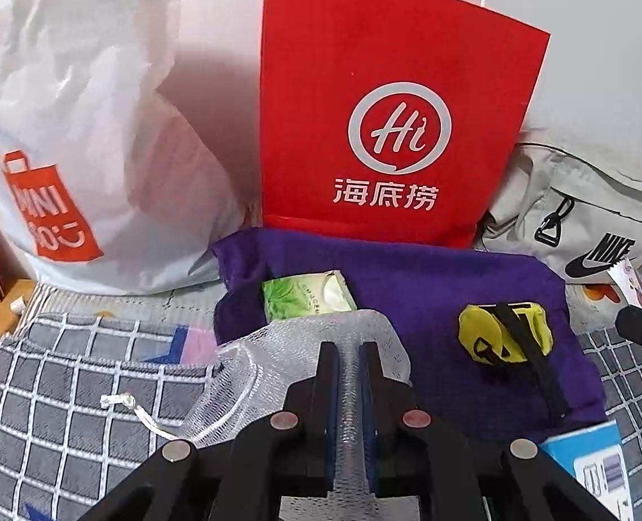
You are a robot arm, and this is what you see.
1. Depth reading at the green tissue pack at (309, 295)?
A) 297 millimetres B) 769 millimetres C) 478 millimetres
A) 297 millimetres
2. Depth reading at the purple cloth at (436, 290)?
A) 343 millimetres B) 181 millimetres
A) 343 millimetres
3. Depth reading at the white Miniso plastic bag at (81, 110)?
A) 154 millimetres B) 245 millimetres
A) 154 millimetres
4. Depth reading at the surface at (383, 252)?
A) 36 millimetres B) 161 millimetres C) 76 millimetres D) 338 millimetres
D) 338 millimetres
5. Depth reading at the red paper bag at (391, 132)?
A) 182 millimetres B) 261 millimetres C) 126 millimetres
B) 261 millimetres
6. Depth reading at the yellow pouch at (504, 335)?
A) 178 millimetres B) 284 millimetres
B) 284 millimetres
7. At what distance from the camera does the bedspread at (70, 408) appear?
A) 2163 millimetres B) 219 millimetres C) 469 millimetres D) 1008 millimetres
B) 219 millimetres
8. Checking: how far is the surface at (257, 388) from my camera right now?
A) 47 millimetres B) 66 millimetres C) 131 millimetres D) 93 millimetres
C) 131 millimetres
